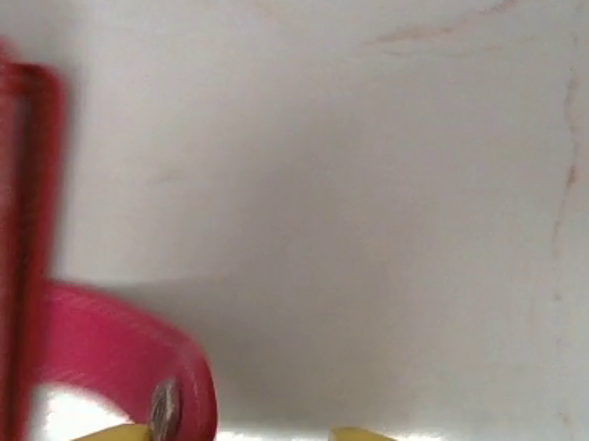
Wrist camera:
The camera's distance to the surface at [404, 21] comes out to 0.119m.
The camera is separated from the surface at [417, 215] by 0.123m.
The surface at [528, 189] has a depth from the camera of 0.123m.
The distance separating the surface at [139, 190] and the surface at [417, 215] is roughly 0.055m.
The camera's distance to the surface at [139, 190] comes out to 0.121m.
